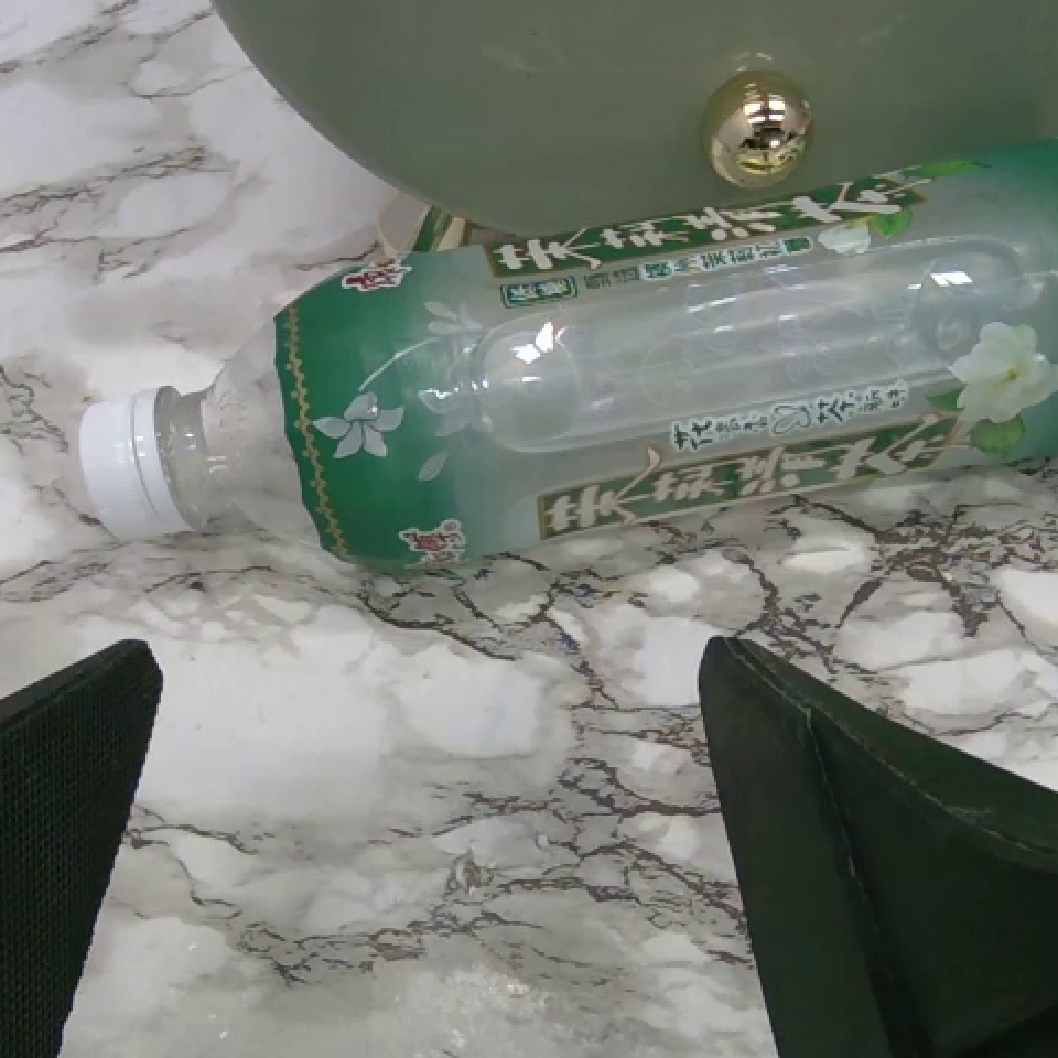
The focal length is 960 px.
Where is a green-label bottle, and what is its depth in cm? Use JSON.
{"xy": [946, 314], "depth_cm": 17.3}
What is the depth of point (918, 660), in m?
0.199
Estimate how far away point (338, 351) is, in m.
0.173
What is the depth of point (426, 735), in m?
0.201
